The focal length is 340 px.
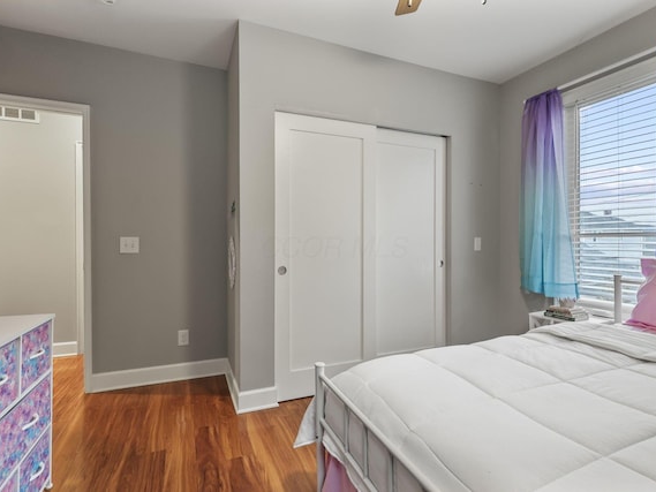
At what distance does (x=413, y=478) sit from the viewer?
810 millimetres

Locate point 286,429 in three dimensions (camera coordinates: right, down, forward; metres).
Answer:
(-0.25, 1.10, 2.07)

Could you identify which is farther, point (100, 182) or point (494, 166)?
point (494, 166)

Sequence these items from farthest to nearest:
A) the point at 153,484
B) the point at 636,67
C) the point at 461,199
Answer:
the point at 461,199
the point at 636,67
the point at 153,484

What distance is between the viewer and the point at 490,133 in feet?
10.6

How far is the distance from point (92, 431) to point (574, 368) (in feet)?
8.21

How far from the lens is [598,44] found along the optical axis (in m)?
2.45

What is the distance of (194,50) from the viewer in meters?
2.65

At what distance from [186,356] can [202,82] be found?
89.3 inches

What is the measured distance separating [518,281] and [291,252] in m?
2.09

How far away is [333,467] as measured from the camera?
1273mm

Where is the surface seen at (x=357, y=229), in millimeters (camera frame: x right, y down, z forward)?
(238, -127, 2685)

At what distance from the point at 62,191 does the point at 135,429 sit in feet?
8.03

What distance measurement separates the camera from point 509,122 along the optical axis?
3166 mm

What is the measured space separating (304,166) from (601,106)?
2228 mm

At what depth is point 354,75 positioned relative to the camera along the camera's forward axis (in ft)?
8.63

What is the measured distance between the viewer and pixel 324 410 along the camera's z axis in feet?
4.52

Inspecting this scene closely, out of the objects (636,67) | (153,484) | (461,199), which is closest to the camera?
(153,484)

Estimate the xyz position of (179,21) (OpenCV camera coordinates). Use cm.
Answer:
(-98, -149, 230)

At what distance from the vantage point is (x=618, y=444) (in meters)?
0.77

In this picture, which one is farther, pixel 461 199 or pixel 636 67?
pixel 461 199

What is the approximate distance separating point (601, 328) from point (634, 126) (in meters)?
1.54

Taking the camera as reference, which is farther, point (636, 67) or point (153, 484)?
point (636, 67)
